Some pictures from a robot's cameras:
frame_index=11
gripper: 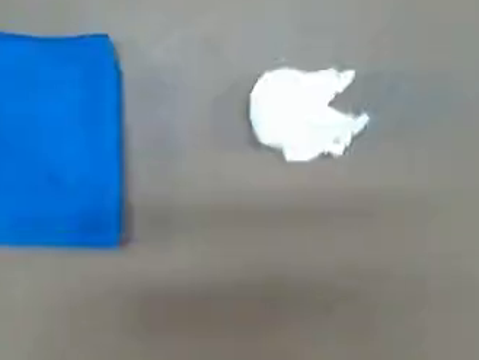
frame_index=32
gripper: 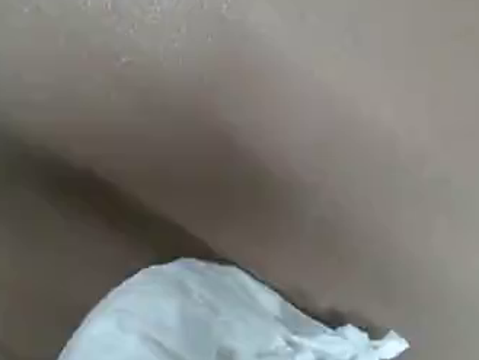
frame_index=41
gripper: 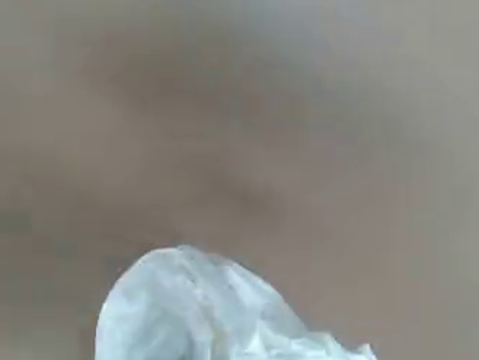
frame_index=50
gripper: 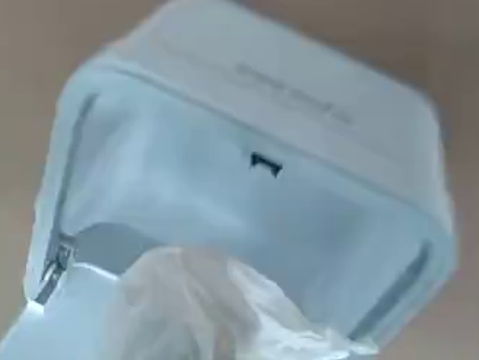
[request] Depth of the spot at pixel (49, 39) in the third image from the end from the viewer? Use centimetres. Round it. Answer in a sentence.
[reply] That's 14 cm.
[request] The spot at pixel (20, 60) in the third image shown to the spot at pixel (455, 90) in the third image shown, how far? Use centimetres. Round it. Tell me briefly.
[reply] 24 cm or so.
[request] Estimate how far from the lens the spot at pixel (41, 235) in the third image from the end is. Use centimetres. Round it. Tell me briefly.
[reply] Depth: 15 cm.
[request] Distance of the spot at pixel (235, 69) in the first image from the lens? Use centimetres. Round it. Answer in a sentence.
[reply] The spot at pixel (235, 69) in the first image sits about 51 cm away.
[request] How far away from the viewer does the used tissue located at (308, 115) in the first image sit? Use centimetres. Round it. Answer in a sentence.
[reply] Its depth is about 51 cm.
